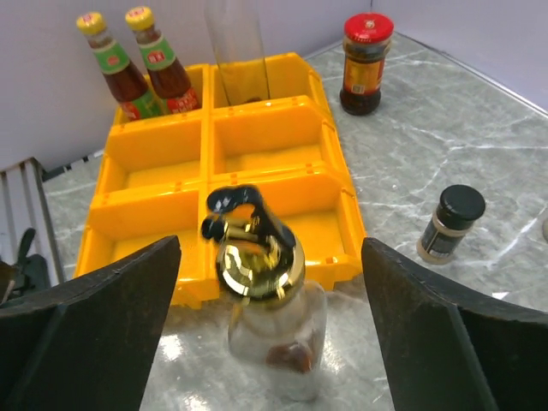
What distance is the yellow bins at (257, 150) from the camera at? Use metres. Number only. 0.506
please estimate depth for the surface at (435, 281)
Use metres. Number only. 0.093
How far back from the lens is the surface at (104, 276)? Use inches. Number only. 3.8
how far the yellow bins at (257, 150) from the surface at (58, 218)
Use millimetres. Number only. 306
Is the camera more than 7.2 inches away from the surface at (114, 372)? no
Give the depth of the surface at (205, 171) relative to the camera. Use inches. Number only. 15.5
